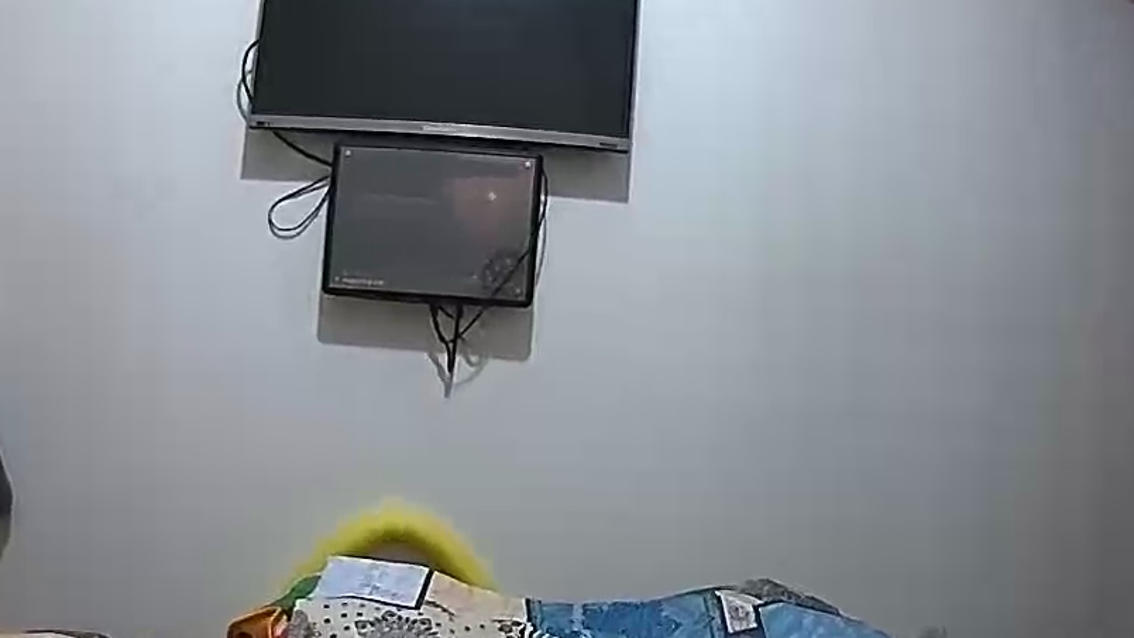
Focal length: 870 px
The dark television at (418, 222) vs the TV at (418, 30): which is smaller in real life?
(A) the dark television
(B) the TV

(A)

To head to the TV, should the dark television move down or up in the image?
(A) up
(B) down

(A)

